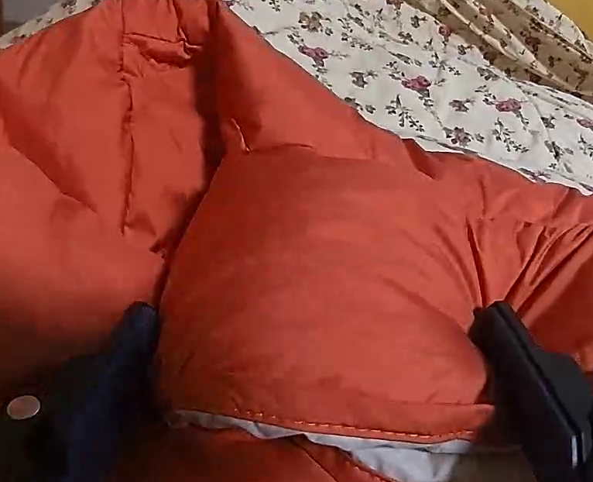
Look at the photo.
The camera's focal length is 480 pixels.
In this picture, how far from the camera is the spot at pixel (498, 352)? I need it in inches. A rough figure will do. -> 3 inches.
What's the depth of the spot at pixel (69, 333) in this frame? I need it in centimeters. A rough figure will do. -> Depth: 10 centimeters.
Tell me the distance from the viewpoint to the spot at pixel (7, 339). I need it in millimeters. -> 97 millimeters.
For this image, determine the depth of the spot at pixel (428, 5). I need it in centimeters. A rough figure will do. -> Approximately 69 centimeters.
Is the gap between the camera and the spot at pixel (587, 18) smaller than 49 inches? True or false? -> True
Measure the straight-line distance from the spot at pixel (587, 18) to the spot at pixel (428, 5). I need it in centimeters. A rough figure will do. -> It comes to 31 centimeters.
